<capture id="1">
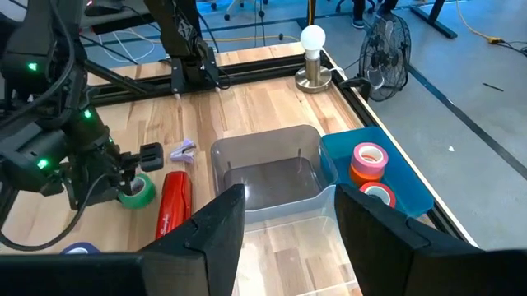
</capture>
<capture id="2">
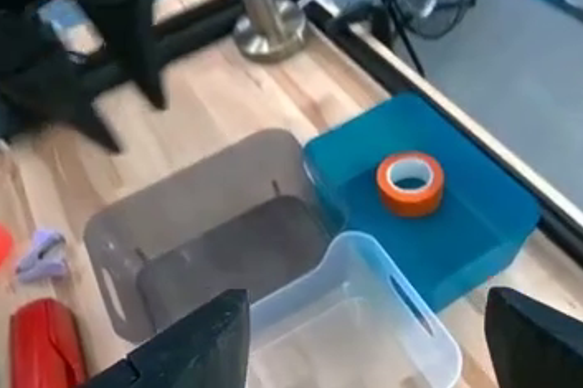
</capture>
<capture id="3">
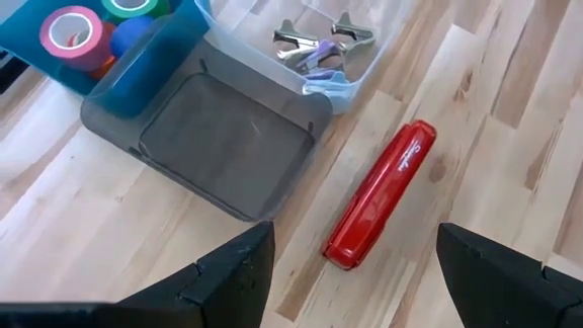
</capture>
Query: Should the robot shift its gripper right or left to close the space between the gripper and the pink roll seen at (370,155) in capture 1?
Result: Right.
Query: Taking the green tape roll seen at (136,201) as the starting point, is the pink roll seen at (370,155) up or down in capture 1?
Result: Up.
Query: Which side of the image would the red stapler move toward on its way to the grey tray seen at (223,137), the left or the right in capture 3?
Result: Left.
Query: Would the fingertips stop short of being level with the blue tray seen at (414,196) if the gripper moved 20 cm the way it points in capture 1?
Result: Yes.
